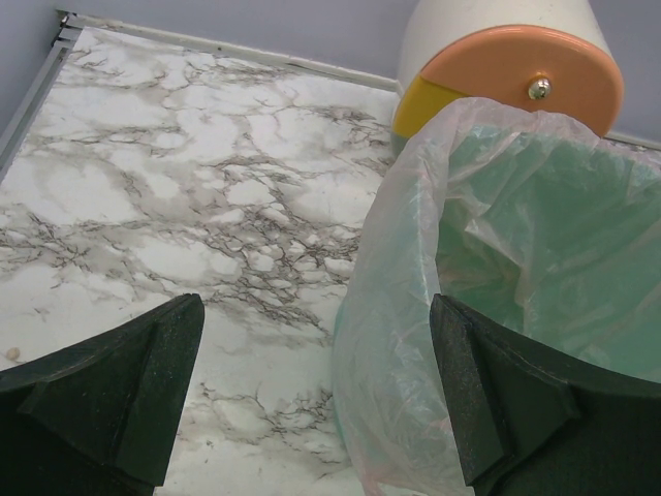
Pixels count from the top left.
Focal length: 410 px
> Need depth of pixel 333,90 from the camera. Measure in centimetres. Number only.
63.1
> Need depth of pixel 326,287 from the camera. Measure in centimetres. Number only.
46.7
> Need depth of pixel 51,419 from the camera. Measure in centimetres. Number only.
6.9
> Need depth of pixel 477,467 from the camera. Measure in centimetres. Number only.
10.2
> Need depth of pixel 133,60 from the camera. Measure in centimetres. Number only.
56.3
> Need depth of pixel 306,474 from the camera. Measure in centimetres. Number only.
37.1
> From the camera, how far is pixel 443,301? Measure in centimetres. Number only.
13.5
